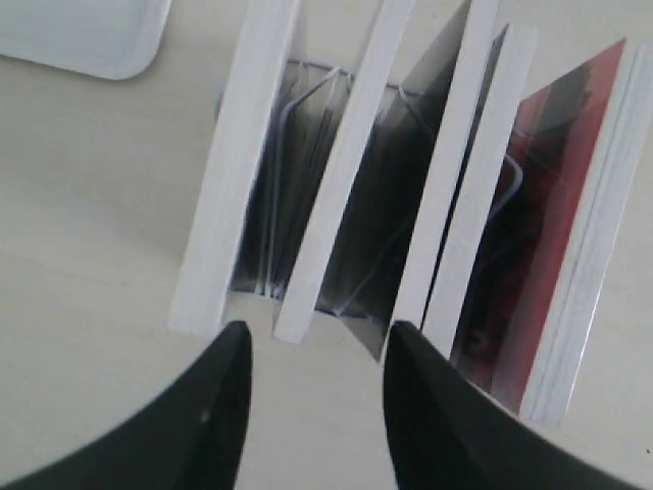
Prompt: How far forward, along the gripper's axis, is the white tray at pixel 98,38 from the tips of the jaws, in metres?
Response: 0.327 metres.

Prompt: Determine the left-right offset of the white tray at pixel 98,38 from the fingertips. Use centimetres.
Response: 17.4 centimetres left.

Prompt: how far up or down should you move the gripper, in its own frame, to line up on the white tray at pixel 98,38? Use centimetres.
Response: 7.0 centimetres up.

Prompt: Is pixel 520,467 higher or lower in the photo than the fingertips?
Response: Lower.

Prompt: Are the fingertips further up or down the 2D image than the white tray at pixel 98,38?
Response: Down.

